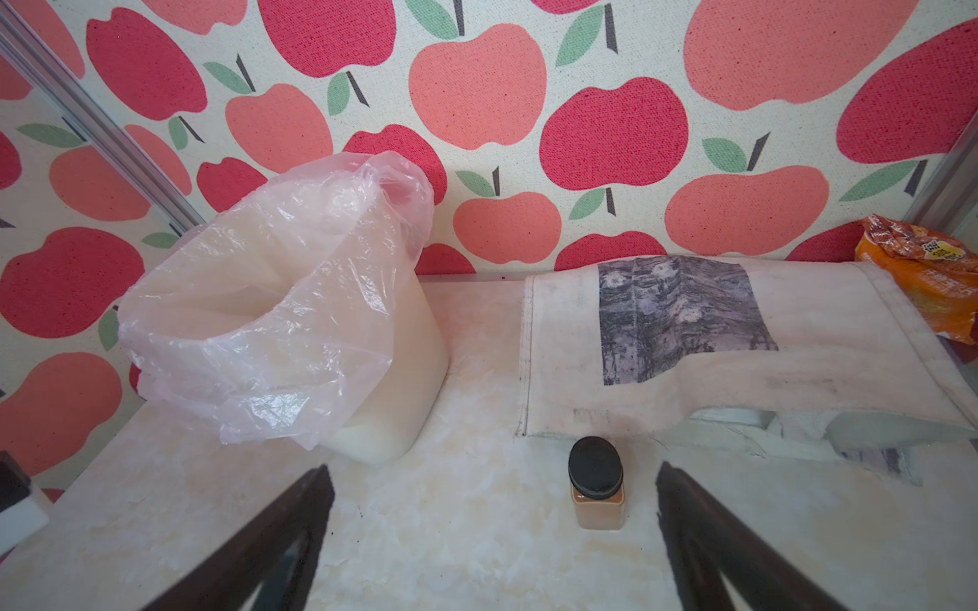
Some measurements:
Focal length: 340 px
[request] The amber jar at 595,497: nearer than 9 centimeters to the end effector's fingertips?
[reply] nope
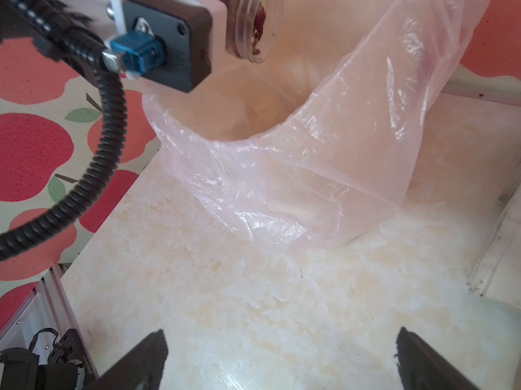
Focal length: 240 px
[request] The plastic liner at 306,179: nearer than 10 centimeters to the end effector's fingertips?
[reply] yep
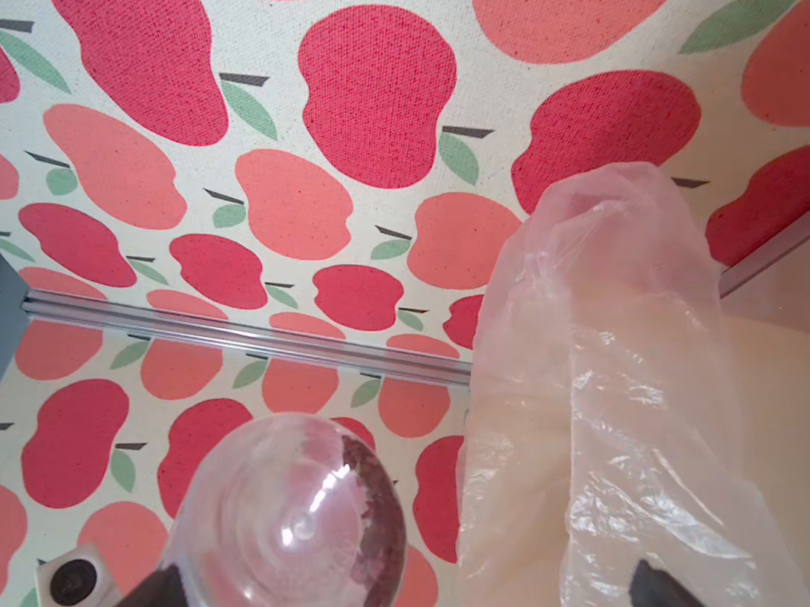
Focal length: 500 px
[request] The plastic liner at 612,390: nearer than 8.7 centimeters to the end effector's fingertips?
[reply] nope
